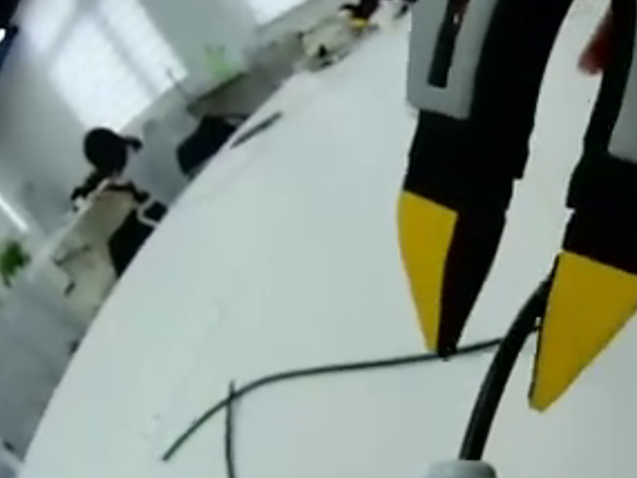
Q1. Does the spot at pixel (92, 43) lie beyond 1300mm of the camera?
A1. yes

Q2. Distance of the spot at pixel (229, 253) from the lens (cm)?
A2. 80.0cm

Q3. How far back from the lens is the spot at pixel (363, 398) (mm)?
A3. 397mm

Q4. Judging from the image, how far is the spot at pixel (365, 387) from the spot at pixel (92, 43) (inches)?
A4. 139.4in

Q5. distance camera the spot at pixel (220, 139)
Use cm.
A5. 159.3cm

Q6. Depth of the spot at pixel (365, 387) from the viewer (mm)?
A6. 406mm

